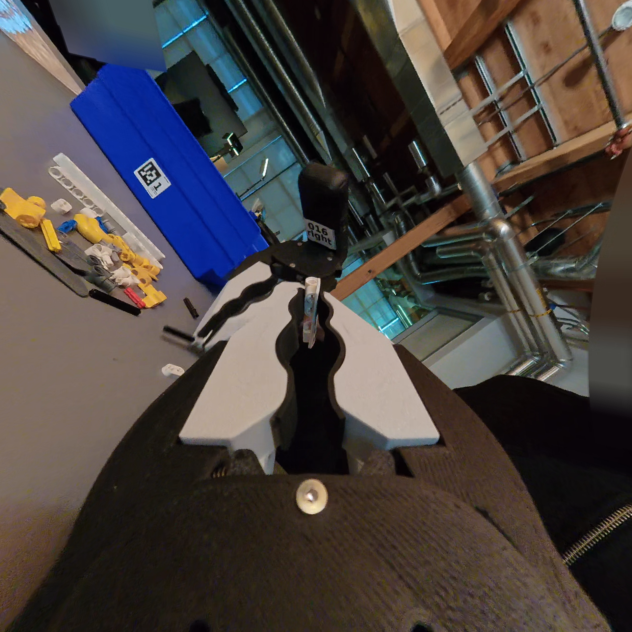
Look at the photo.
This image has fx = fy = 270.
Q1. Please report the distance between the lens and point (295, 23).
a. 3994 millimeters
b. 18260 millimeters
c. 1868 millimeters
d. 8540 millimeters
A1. a

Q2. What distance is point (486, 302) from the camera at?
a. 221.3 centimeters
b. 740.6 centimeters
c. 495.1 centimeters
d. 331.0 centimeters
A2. d

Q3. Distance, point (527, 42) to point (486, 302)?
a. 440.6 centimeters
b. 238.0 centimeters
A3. b

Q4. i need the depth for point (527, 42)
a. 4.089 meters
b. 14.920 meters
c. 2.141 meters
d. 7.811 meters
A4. c

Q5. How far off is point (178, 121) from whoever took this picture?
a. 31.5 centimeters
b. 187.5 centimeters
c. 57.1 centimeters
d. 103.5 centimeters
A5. a

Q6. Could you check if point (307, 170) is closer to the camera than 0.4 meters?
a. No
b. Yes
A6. b

